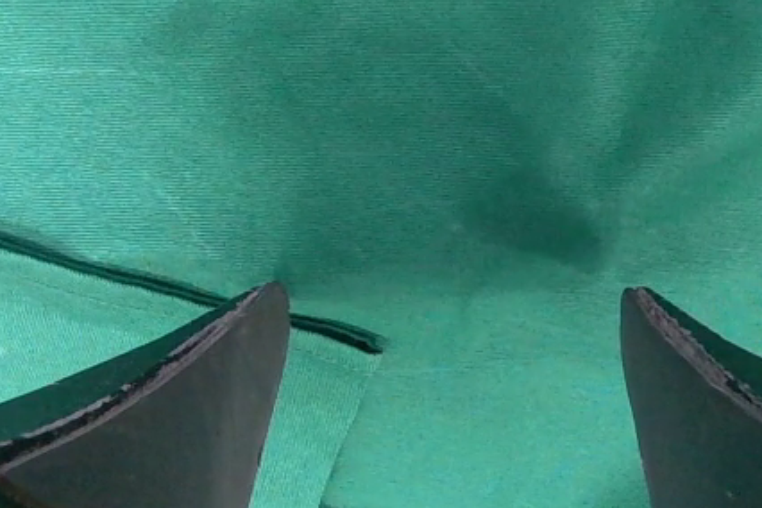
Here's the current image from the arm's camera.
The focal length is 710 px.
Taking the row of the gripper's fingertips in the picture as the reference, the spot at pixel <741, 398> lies below it.
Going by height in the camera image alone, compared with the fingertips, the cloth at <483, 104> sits higher.
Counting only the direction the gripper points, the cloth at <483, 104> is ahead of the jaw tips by 2 cm.
